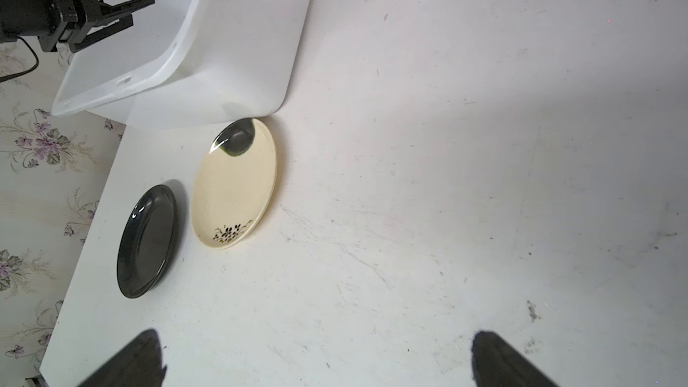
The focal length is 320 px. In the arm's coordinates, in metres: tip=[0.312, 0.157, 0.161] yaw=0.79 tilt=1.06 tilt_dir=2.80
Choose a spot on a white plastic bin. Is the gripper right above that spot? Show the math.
White plastic bin: pixel (246, 5)
Where the gripper would land: (456, 335)
Error right in the picture ≈ -0.120 m
Error up in the picture ≈ 0.275 m
Picture right, in the arm's axes = (cos(yaw), sin(yaw)) = (cos(0.79), sin(0.79)) = (0.704, 0.710)
Picture up, in the arm's axes = (-sin(yaw), cos(yaw)) = (-0.710, 0.704)
Move = error right · picture right + error up · picture up = -0.120 · (0.704, 0.710) + 0.275 · (-0.710, 0.704) = (-0.280, 0.108) m
New position = tip + move = (0.312, 0.157) + (-0.280, 0.108) = (0.032, 0.265) m
Length of the move = √((-0.280)² + 0.108²) = 0.300 m
Lined up (within 0.02 m)? 0.300 ≥ 0.02, so no
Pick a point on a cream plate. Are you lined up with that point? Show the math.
Cream plate: pixel (234, 182)
Where the gripper would land: (456, 335)
Error right in the picture ≈ -0.231 m
Error up in the picture ≈ 0.157 m
Picture right, in the arm's axes = (cos(yaw), sin(yaw)) = (cos(0.79), sin(0.79)) = (0.704, 0.710)
Picture up, in the arm's axes = (-sin(yaw), cos(yaw)) = (-0.710, 0.704)
Move = error right · picture right + error up · picture up = -0.231 · (0.704, 0.710) + 0.157 · (-0.710, 0.704) = (-0.274, -0.053) m
New position = tip + move = (0.312, 0.157) + (-0.274, -0.053) = (0.038, 0.104) m
Length of the move = √((-0.274)² + (-0.053)²) = 0.279 m
Lined up (within 0.02 m)? 0.279 ≥ 0.02, so no
